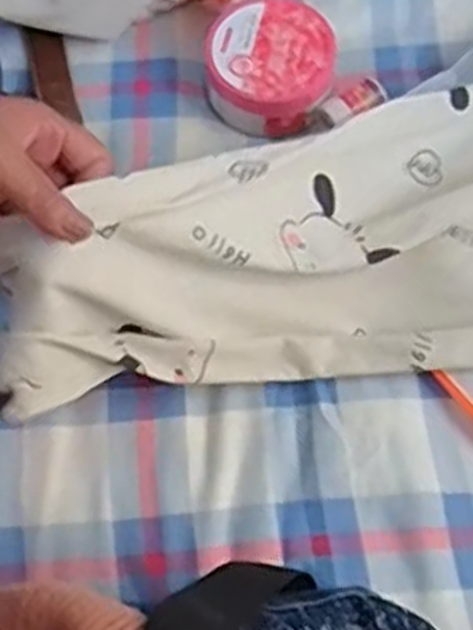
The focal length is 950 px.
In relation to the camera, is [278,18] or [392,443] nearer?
[392,443]

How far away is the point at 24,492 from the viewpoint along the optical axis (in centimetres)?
55.4

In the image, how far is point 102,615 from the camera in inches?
14.52

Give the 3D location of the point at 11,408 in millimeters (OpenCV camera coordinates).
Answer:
(-120, 50, 503)

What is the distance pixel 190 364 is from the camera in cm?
54.7

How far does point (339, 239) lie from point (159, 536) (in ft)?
0.674

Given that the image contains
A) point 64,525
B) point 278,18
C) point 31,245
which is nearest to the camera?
point 31,245

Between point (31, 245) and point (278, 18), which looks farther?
point (278, 18)

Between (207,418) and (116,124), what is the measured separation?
0.230 meters

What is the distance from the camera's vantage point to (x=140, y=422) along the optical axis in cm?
57.3

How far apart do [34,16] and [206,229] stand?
25.1 cm

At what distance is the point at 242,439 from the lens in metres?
0.573

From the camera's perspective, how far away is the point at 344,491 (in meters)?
0.565

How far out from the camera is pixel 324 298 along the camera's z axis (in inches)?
23.03

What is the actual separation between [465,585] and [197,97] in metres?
0.367

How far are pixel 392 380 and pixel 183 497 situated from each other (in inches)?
5.64

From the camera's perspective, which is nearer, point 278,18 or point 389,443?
point 389,443

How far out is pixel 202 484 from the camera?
0.566 metres

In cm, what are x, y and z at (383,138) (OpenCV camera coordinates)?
(9.3, -11.2, 60.4)

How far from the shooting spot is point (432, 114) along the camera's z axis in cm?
61.4

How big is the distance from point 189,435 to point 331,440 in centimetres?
8.5

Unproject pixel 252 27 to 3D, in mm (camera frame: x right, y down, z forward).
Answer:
(11, -203, 660)

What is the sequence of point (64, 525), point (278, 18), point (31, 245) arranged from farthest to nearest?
1. point (278, 18)
2. point (64, 525)
3. point (31, 245)
